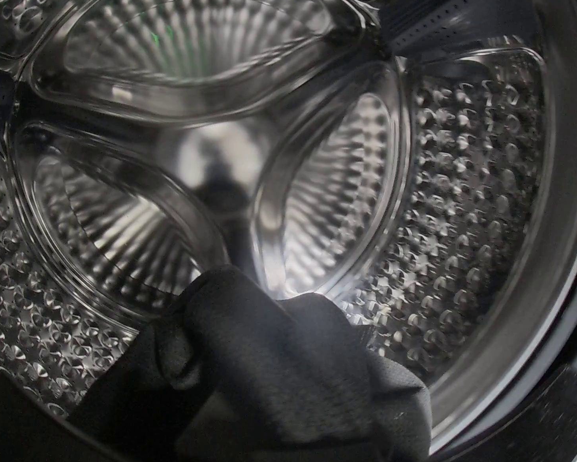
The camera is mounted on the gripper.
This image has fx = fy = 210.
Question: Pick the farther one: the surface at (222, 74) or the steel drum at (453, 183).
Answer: steel drum at (453, 183)

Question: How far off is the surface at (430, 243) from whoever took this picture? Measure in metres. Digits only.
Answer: 0.206

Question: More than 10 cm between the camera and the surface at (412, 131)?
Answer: yes

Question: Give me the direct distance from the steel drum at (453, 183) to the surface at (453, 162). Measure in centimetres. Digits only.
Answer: 2.2

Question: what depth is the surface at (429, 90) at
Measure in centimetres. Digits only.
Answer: 16.3

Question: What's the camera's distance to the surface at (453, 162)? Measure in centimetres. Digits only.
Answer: 17.3

